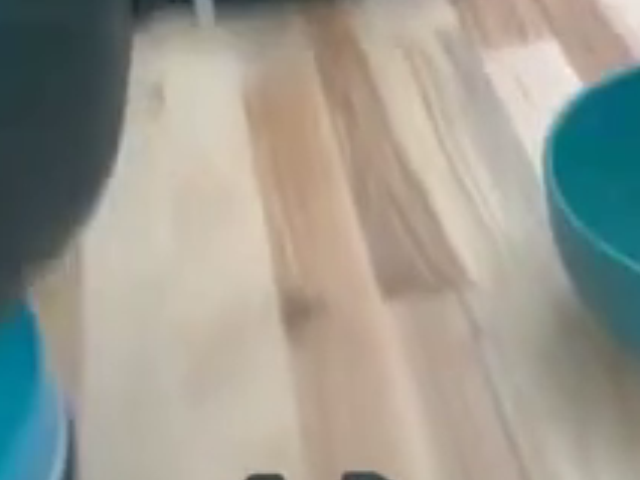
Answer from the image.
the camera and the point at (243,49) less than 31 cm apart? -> No.
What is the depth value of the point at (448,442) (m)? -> The estimated depth of the point at (448,442) from the camera is 0.365 m.
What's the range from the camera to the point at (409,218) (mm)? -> Along the camera's viewing axis, the point at (409,218) is 463 mm out.
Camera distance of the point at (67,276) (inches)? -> In camera coordinates, the point at (67,276) has a depth of 17.6 in.
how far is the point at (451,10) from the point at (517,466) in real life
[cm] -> The point at (517,466) and the point at (451,10) sit about 32.6 cm from each other.
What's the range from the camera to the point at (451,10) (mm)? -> The point at (451,10) has a depth from the camera of 600 mm.
